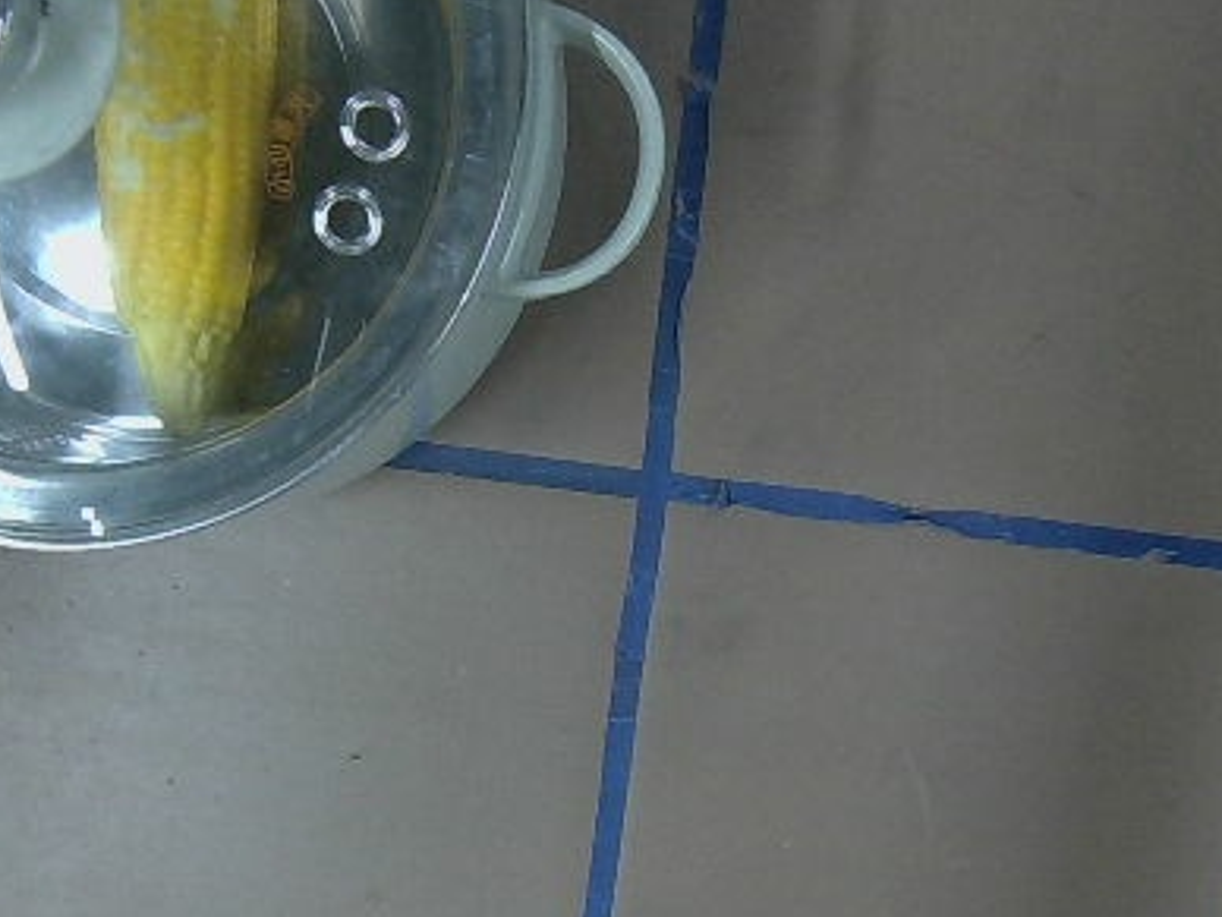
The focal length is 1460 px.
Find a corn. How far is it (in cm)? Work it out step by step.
Location: (184, 124)
Edges: (99, 162), (262, 162)
Apparent size = 262 - 99 = 163 px
True size: about 4.2 cm
Depth = focal length * true size / apparent size = 1460 * 4.2 / 163 = 37.6 cm
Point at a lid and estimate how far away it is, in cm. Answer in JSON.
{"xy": [51, 92], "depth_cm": 31.8}
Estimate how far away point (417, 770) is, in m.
0.521
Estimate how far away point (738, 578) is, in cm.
50.8
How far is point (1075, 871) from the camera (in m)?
0.529
